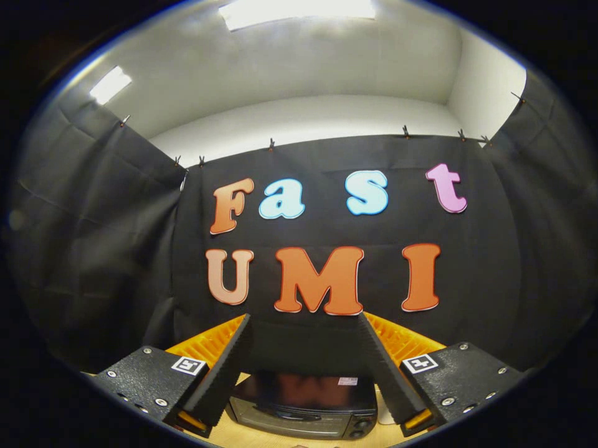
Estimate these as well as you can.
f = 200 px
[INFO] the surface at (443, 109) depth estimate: 167 cm
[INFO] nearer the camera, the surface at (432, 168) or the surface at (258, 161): The surface at (432, 168)
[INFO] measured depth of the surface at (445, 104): 169 cm
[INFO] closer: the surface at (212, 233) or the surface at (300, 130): The surface at (212, 233)
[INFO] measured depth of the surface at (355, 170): 87 cm
